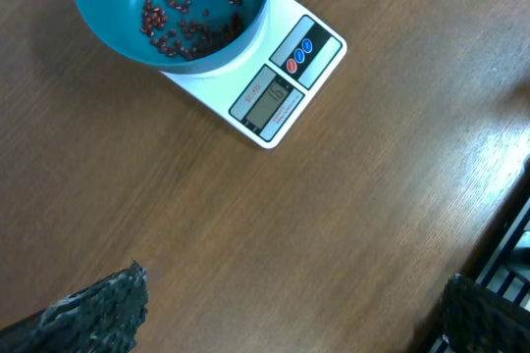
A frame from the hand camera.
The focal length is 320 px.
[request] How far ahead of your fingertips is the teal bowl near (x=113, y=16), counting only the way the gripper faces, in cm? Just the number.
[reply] 26.0
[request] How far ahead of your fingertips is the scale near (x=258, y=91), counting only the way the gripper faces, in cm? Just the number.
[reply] 27.9
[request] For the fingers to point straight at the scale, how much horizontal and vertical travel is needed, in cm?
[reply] left 4.5, up 0.3
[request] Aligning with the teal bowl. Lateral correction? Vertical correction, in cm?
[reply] left 17.5, up 7.7
